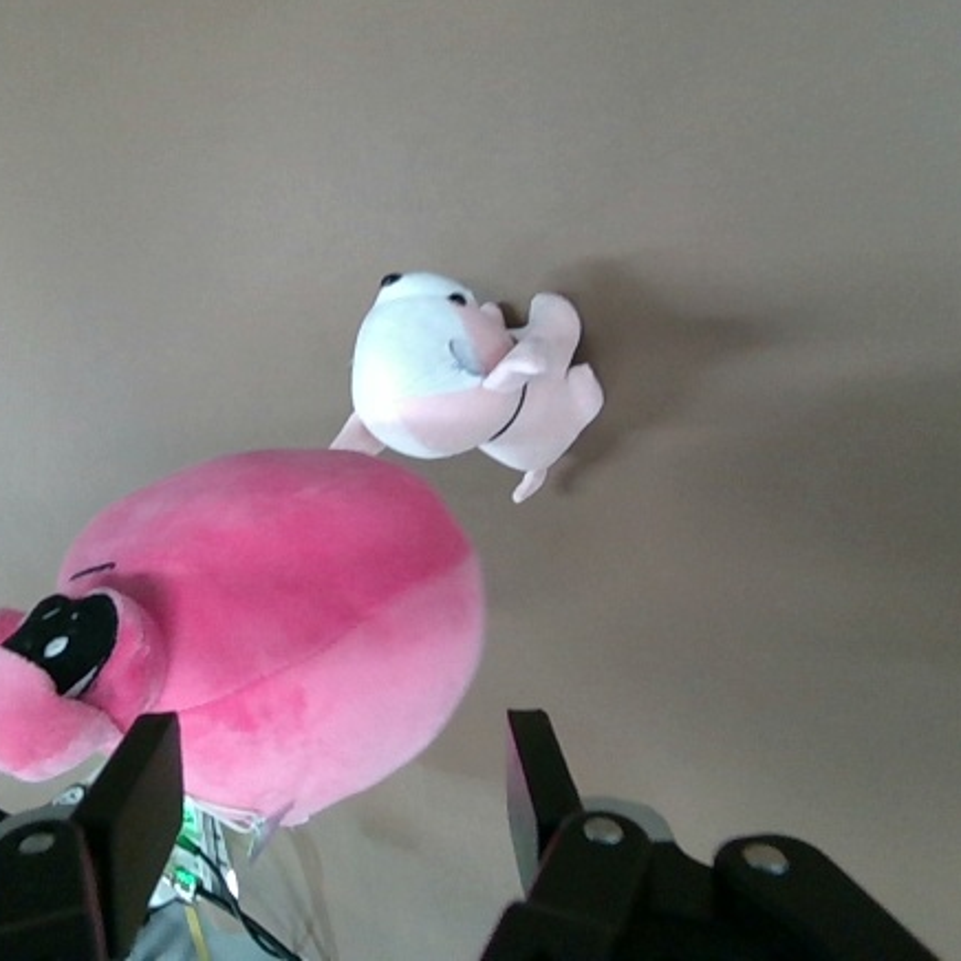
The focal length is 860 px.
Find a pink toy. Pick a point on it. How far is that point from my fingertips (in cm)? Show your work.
Where the fingertips would meet: at (341, 746), depth ≈ 16.4 cm
Pink toy: at (283, 598), depth ≈ 21.6 cm
Forward = object depth - fingertip depth = 21.6 - 16.4 = 5.2 cm
Right of the fingertips ≈ -1.8 cm
Down from the fingertips ≈ -1.8 cm
Distance = √(forward² + right² + down²) = √(5.2² + (-1.8)² + (-1.8)²) = 5.8 cm
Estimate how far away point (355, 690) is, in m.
0.220
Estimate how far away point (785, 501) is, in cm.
55.0
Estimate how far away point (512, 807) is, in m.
0.150
